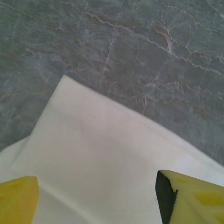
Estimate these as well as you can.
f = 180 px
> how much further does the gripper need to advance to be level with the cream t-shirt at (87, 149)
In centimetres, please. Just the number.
3.9
